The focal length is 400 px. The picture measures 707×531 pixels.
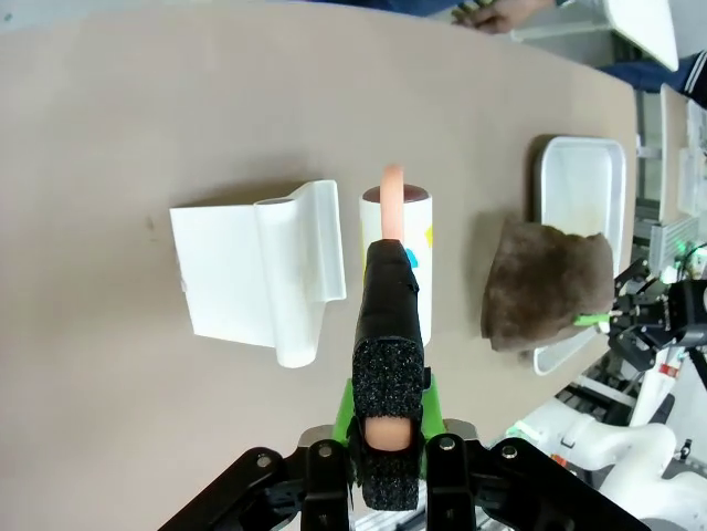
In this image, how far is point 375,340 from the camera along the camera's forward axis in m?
0.107

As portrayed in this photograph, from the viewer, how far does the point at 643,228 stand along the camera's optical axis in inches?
66.83

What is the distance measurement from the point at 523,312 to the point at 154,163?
1.221 feet

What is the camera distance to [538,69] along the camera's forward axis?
448 mm

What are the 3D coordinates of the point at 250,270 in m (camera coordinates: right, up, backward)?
(-0.073, 0.011, -0.255)

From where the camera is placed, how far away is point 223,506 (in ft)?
0.264

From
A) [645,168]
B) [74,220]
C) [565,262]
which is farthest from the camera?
[645,168]

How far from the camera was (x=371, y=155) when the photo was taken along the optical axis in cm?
35.0

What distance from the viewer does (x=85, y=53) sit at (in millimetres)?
198

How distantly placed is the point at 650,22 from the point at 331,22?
997mm

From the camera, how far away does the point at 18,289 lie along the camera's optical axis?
21.5cm

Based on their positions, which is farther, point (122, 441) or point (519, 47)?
point (519, 47)

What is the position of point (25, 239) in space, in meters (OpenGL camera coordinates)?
(-0.239, 0.034, -0.211)

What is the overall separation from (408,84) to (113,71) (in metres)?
0.262

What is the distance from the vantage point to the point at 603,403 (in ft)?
6.725

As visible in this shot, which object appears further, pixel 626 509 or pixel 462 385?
pixel 626 509

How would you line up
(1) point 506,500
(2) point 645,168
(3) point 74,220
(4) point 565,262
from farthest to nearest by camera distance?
(2) point 645,168, (4) point 565,262, (3) point 74,220, (1) point 506,500

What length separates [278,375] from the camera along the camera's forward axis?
14.08 inches

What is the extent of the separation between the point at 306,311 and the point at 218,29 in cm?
22.4

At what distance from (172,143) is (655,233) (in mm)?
1936

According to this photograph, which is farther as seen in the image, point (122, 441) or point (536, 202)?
point (536, 202)

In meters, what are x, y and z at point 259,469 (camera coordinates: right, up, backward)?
(-0.026, -0.046, -0.092)

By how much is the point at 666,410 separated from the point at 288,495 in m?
3.145
